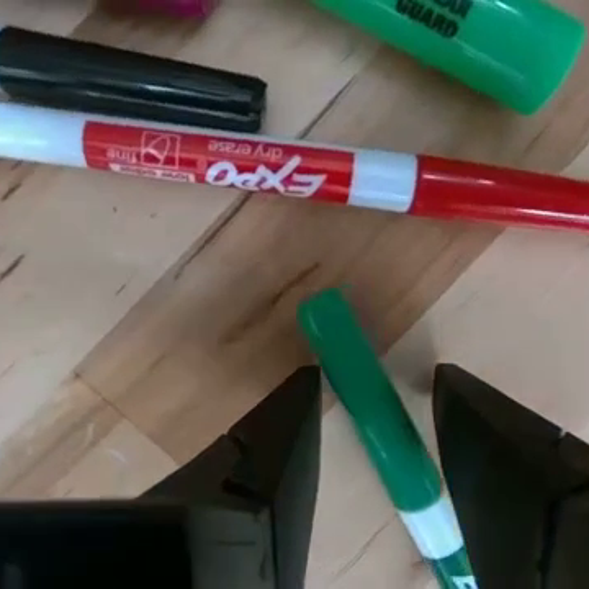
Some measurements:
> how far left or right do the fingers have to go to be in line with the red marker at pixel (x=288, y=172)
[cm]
1.8 cm to the left.
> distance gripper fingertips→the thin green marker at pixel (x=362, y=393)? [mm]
5 mm.
